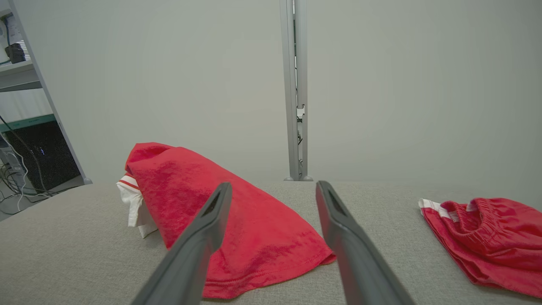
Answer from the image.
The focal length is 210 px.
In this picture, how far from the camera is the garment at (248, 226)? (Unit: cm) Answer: 27.6
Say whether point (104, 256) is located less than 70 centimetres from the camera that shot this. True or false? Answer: true
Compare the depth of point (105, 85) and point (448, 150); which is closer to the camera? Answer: point (448, 150)
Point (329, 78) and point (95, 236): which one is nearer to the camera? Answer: point (95, 236)
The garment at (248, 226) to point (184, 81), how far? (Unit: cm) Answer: 63.2
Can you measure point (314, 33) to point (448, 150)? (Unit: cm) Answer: 55.2
